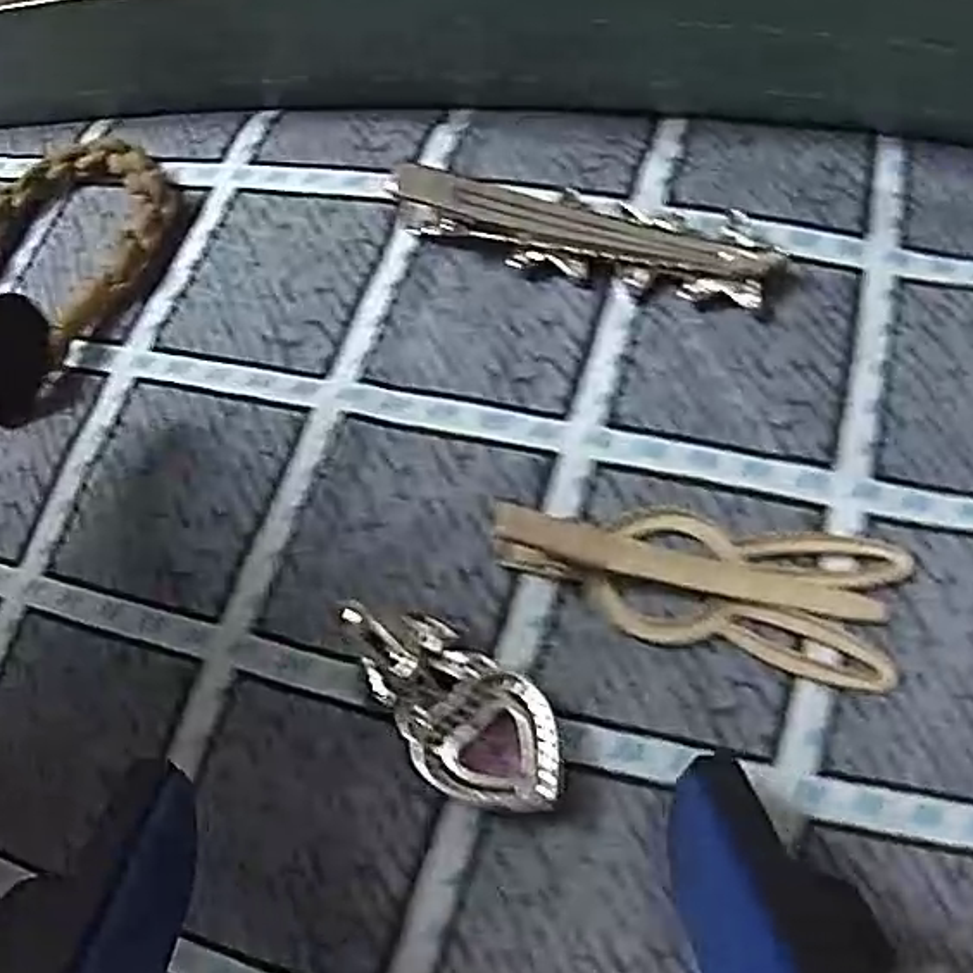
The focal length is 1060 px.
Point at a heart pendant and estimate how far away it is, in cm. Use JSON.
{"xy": [478, 721], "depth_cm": 13.5}
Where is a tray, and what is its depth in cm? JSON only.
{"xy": [558, 49], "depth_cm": 16.9}
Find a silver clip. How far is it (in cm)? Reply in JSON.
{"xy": [596, 240], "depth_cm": 16.3}
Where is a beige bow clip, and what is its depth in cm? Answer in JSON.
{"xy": [708, 582], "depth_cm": 13.6}
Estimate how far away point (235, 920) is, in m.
0.13
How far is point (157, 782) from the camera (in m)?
0.11
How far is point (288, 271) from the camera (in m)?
0.18
